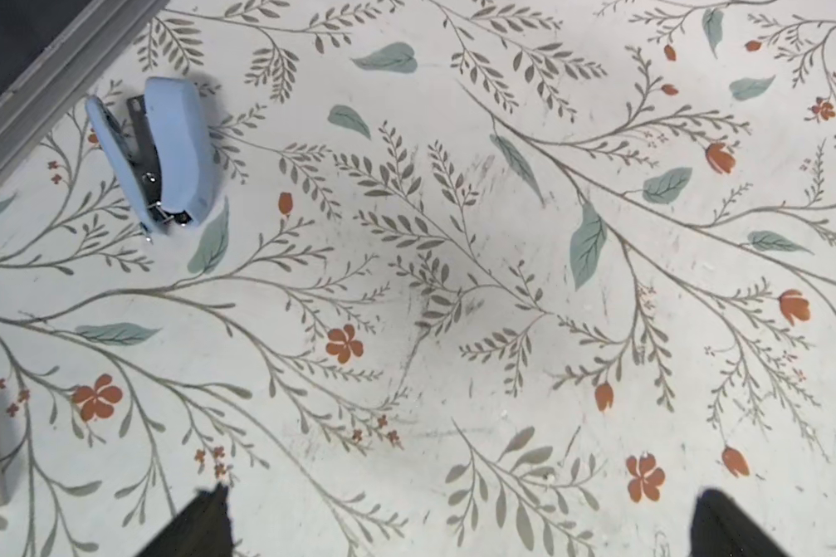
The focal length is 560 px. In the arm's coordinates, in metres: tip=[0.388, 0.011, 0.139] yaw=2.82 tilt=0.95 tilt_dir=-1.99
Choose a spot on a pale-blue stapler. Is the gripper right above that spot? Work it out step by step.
Pale-blue stapler: at (165, 172)
Going straight down, the gripper lands at: (410, 515)
Gap right in the picture ≈ -0.101 m
Gap up in the picture ≈ 0.112 m
Picture right, in the arm's axes = (cos(yaw), sin(yaw)) = (cos(2.82), sin(2.82)) = (-0.949, 0.316)
Picture up, in the arm's axes = (-sin(yaw), cos(yaw)) = (-0.316, -0.949)
Move = gap right * picture right + gap up * picture up = -0.101 * (-0.949, 0.316) + 0.112 * (-0.316, -0.949) = (0.060, -0.138) m
Target = tip + move = (0.388, 0.011) + (0.060, -0.138) = (0.448, -0.127) m
Distance to move = sqrt(0.060^2 + (-0.138)^2) = 0.150 m
Lined up (within 0.02 m)? 0.150 >= 0.02, so no
